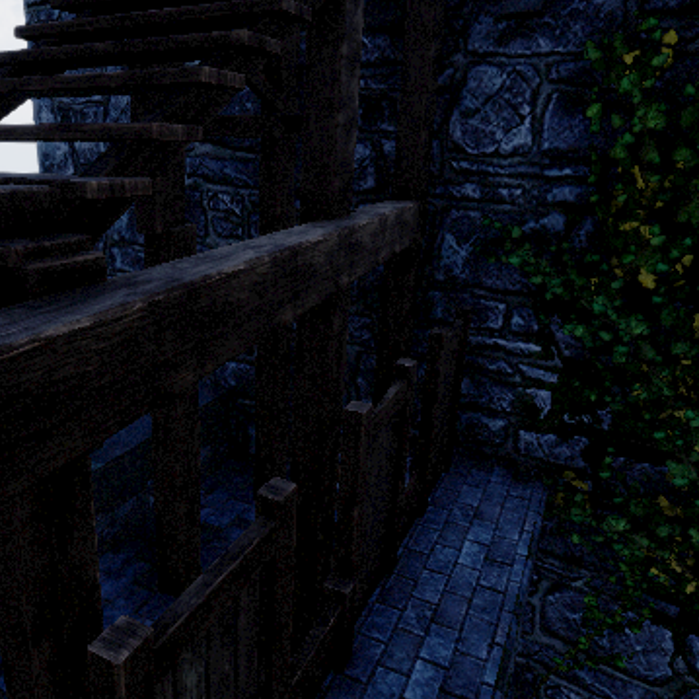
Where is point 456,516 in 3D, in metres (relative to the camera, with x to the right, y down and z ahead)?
(0.91, 1.51, 5.79)

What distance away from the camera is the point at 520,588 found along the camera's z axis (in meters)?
4.94

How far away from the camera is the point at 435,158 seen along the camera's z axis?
20.9 ft

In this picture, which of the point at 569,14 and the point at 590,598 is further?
the point at 590,598

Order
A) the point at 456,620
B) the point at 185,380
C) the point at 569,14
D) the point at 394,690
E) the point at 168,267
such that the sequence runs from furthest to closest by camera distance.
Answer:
the point at 569,14, the point at 456,620, the point at 394,690, the point at 168,267, the point at 185,380

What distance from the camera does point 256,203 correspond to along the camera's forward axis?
7.36 meters

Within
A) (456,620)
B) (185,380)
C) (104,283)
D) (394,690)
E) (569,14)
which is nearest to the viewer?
(104,283)

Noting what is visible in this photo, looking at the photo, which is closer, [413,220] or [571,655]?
[413,220]

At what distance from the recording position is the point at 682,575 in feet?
20.5

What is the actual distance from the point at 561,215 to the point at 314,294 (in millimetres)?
3466

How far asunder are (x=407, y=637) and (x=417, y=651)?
4.9 inches

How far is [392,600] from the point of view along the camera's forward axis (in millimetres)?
4603

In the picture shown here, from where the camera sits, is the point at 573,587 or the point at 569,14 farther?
the point at 573,587

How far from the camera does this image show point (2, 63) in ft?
10.4

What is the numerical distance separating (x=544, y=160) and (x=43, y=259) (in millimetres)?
5129

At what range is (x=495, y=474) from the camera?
6654 millimetres

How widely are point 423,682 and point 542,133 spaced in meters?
4.60

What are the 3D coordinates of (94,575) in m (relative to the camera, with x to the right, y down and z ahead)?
(-1.08, 0.96, 2.46)

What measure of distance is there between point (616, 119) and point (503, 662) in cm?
422

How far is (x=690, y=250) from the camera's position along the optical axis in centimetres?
556

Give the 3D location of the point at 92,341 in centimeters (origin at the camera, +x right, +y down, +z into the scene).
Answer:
(-70, -2, 159)

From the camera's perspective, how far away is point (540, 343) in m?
6.37

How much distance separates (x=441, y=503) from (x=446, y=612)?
151 cm
